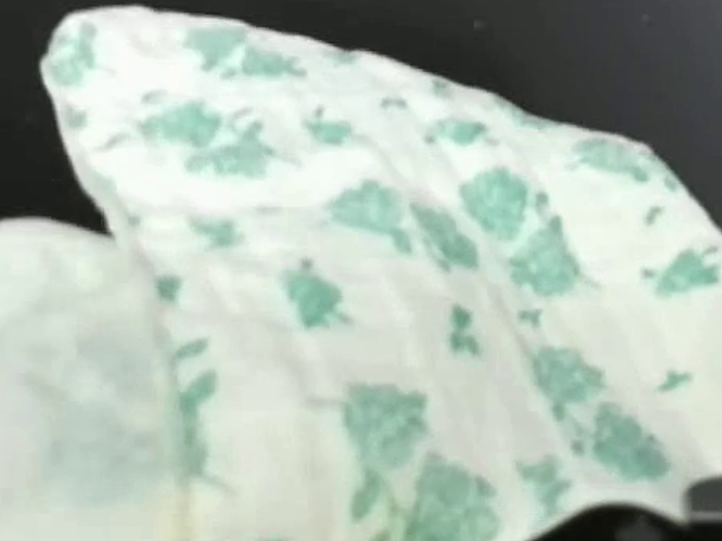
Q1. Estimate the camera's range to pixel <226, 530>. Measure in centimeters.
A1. 18.8 centimeters

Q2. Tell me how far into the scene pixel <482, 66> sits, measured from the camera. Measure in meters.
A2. 0.259 meters

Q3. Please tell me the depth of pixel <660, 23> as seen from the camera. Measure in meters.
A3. 0.253 meters

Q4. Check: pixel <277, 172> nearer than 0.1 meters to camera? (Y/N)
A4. N

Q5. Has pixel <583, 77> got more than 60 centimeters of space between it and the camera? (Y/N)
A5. N

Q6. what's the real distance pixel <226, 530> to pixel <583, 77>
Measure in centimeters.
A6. 12.9 centimeters

